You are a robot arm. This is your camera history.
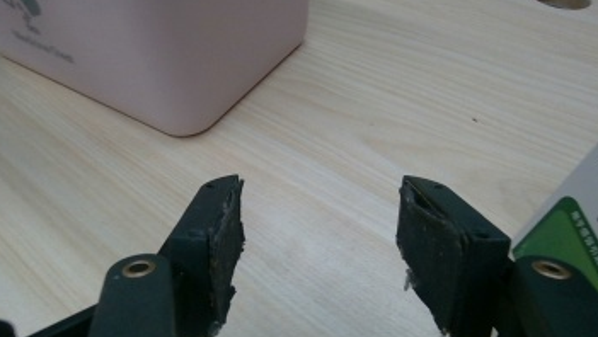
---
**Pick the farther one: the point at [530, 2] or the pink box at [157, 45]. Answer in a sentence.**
The point at [530, 2] is farther.

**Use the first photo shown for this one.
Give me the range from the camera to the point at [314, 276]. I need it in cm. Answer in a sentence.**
I'd estimate 16.1 centimeters.

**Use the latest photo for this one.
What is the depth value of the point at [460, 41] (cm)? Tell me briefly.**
29.6 centimeters or so.

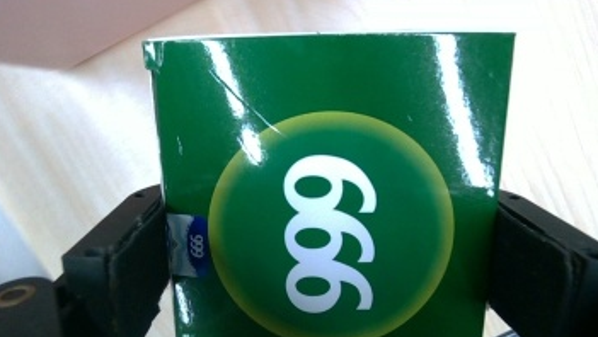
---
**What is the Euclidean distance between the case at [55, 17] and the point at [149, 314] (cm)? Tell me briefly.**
Best guess: 14.2 centimeters.

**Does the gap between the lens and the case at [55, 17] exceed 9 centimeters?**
yes

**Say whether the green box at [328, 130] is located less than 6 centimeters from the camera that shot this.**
no

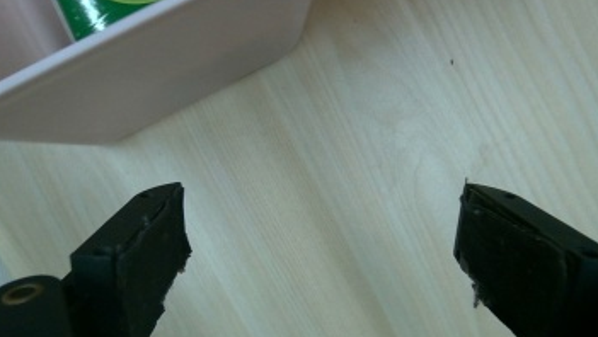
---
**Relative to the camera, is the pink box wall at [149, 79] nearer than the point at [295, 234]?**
yes

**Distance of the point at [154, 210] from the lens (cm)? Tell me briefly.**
About 8.0 centimeters from the camera.

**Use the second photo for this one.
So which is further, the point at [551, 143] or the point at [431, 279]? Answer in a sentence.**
The point at [551, 143] is deeper.

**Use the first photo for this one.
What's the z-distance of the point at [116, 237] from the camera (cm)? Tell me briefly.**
Maybe 17.2 centimeters.

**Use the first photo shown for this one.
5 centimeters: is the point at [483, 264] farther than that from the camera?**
yes

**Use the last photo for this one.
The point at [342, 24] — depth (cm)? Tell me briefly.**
Depth: 22.6 centimeters.

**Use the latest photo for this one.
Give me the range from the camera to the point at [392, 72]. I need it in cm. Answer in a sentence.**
It's about 22.9 centimeters away.

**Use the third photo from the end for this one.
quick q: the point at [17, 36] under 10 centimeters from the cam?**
no

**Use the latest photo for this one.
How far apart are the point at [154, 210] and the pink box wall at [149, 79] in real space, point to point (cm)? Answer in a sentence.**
The distance is about 7.6 centimeters.

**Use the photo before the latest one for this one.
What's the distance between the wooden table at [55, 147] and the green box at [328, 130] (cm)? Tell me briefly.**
~22.8 centimeters

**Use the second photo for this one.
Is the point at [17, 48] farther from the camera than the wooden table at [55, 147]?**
no

